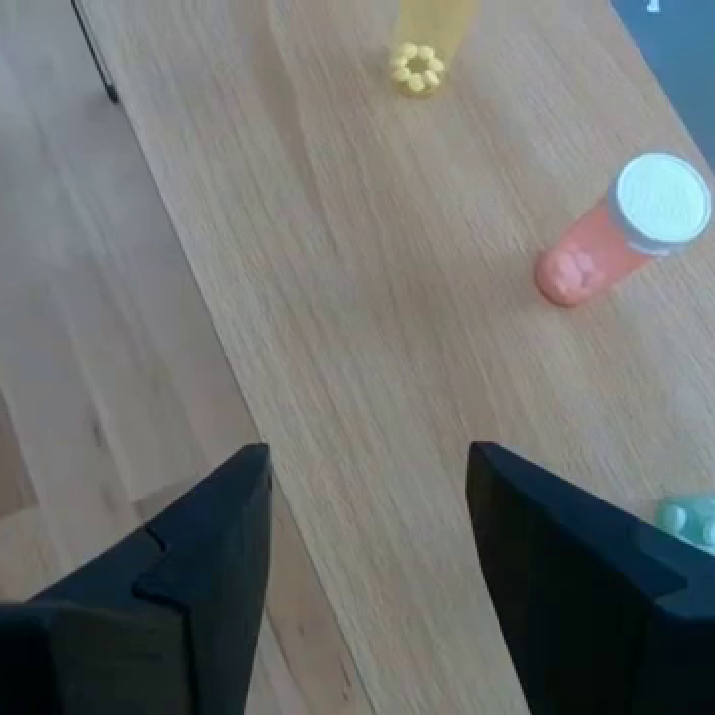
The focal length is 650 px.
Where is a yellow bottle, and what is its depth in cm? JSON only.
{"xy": [418, 60], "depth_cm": 23.5}
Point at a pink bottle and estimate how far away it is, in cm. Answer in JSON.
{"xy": [652, 215], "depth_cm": 16.9}
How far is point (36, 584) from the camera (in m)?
0.330
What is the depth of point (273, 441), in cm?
21.0
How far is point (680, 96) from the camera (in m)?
1.449
